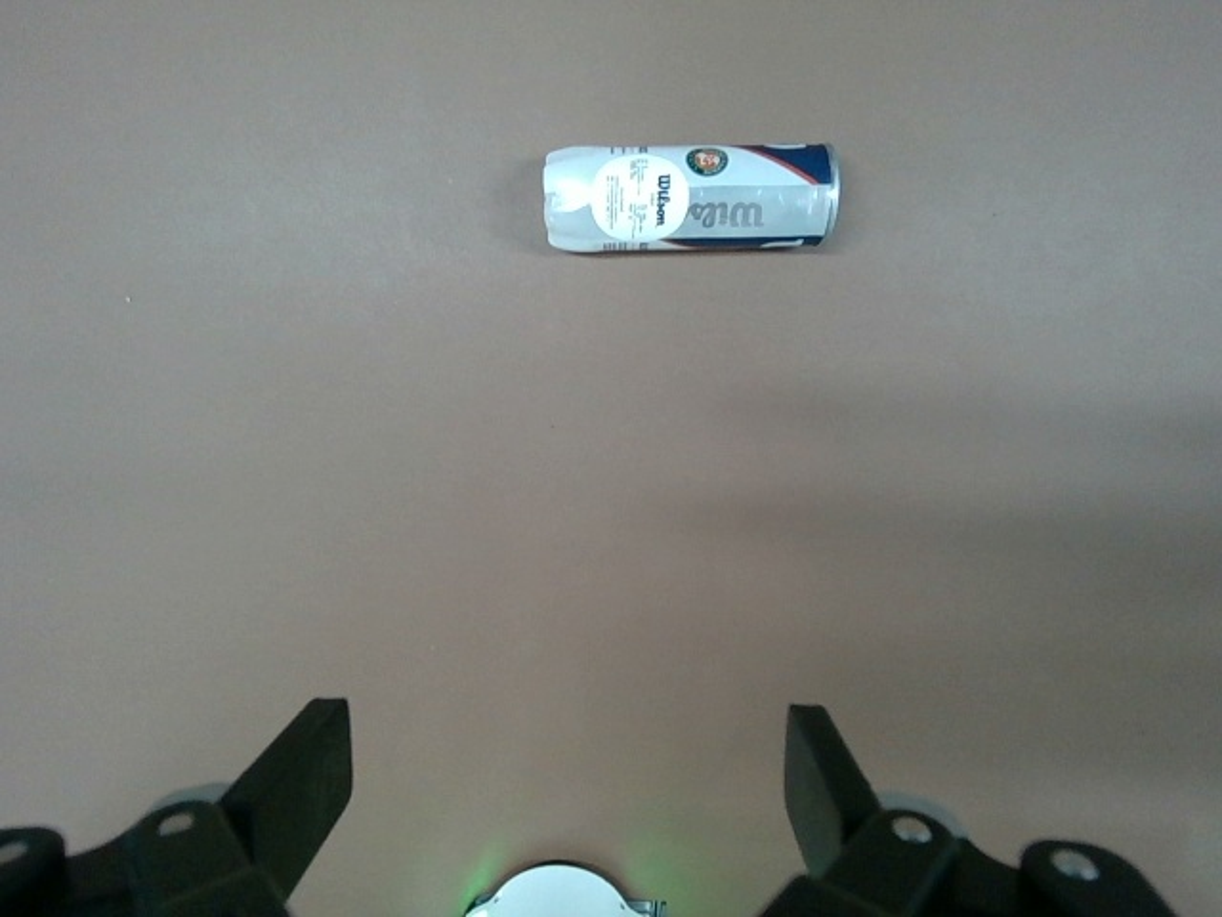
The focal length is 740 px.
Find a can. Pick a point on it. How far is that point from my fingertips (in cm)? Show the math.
Where the fingertips would meet: at (570, 746), depth ~ 16.4 cm
Can: at (711, 195), depth ~ 53.2 cm
Ahead = object depth - fingertip depth = 53.2 - 16.4 = 36.8 cm
Right of the fingertips ~ 7.8 cm
Down from the fingertips ~ -25.7 cm
Straight-line distance = sqrt(ahead**2 + right**2 + down**2) = sqrt(36.8**2 + 7.8**2 + (-25.7)**2) = 45.6 cm
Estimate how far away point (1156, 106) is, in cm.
58.1
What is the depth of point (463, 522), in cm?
65.7
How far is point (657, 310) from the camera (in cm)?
61.7
